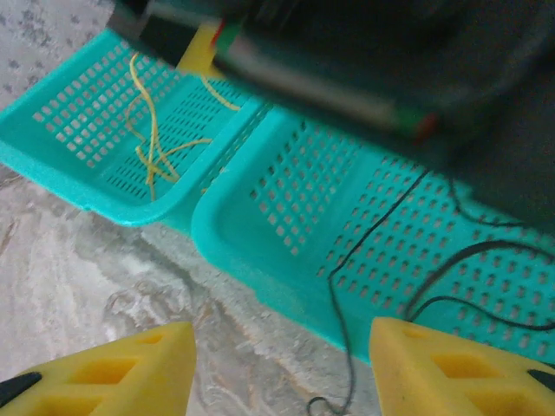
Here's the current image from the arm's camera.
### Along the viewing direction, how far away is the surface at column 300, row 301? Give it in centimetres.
Its depth is about 14.8 cm.

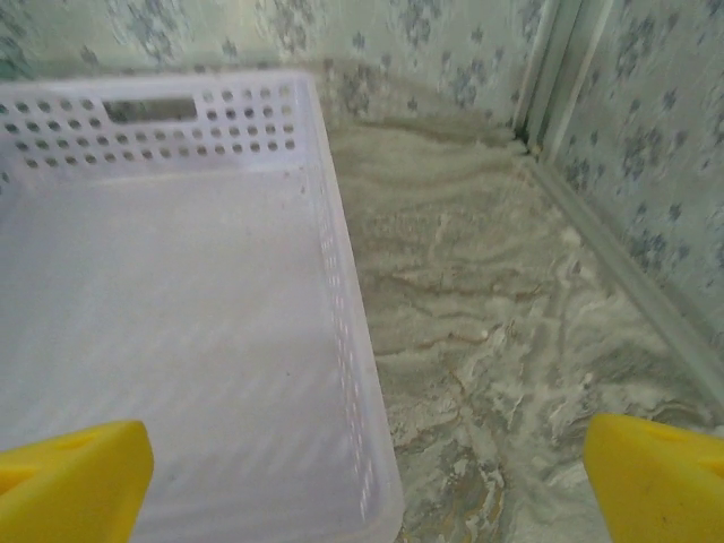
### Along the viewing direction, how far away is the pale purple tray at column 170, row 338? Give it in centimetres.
Its depth is about 26.4 cm.

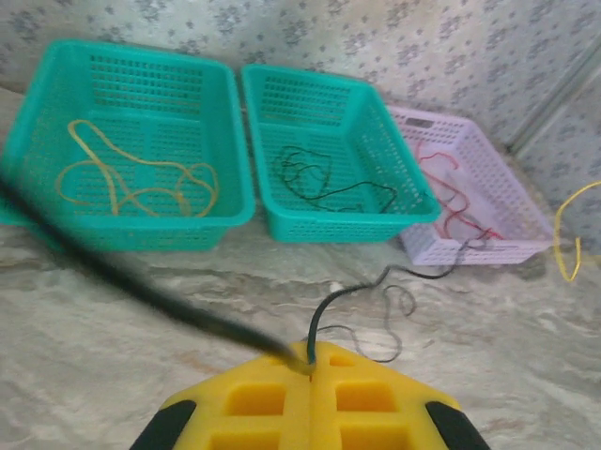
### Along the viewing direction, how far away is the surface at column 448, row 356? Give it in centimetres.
Its depth is about 50.3 cm.

